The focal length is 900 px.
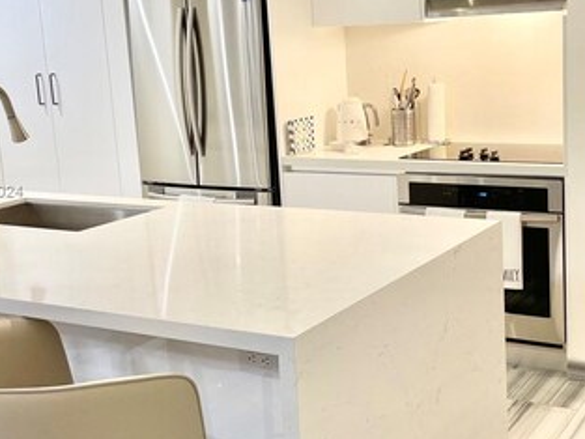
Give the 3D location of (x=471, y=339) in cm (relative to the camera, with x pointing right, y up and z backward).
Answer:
(48, -32, -240)

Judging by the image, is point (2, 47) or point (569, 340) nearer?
point (569, 340)

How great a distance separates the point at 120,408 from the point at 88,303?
357 millimetres

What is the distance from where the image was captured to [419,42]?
449 cm

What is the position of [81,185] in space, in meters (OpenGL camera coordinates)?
(-1.11, 0.18, -4.92)

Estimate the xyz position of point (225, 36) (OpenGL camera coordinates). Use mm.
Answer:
(-309, 853, -4223)

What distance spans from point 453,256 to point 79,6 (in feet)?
9.98

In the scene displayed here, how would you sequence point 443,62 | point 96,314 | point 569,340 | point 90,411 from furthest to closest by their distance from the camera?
point 443,62, point 569,340, point 96,314, point 90,411

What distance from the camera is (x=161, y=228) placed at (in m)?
2.67

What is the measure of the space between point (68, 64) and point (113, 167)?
0.58 metres

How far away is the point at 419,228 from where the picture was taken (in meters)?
2.45

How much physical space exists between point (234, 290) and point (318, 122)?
8.43ft

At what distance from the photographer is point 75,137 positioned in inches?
191

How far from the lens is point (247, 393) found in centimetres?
210

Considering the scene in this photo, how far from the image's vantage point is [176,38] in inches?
172

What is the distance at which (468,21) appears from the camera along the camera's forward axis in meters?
4.33

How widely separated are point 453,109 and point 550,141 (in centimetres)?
52

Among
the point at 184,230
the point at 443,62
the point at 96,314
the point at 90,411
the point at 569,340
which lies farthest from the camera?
the point at 443,62

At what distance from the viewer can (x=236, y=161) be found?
4.36 meters

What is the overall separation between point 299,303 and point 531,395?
2.03 metres

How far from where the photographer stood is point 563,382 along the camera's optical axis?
3.68 meters

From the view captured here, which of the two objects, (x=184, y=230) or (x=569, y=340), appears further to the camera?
(x=569, y=340)

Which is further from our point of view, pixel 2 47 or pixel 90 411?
pixel 2 47
